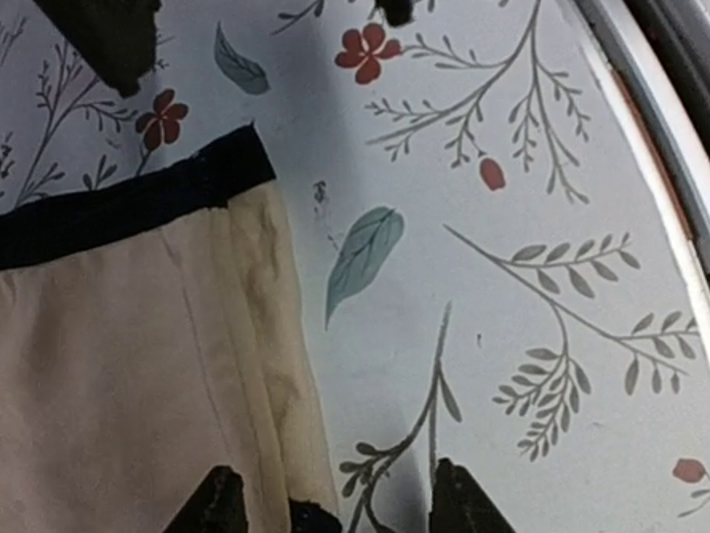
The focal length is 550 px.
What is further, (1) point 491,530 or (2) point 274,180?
(2) point 274,180

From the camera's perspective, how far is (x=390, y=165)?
13.5 cm

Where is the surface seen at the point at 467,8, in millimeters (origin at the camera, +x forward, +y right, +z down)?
(140, 32, -72)

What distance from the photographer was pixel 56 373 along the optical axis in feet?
0.44

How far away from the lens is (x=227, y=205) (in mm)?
130

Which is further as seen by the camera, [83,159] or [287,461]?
[83,159]

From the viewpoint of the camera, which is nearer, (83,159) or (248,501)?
(248,501)

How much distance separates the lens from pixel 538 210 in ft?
0.41

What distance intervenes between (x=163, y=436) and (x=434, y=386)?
0.219 feet

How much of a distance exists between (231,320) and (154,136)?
0.06 m

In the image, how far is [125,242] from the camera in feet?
0.45

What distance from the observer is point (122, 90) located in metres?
0.09

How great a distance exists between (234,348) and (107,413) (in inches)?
1.60

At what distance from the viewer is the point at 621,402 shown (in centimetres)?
11.4

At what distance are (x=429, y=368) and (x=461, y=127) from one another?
0.198 feet

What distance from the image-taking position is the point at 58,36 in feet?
0.55

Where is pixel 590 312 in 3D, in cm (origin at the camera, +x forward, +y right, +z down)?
(11.9, 5.5, 1.2)

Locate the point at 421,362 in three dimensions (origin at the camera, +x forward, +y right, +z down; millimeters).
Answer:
(124, 15, 22)

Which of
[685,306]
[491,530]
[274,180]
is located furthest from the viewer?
[274,180]

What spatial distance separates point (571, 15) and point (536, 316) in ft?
0.28

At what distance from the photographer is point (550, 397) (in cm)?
11.7

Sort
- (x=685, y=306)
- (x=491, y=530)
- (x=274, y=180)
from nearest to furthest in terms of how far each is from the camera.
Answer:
(x=491, y=530)
(x=685, y=306)
(x=274, y=180)
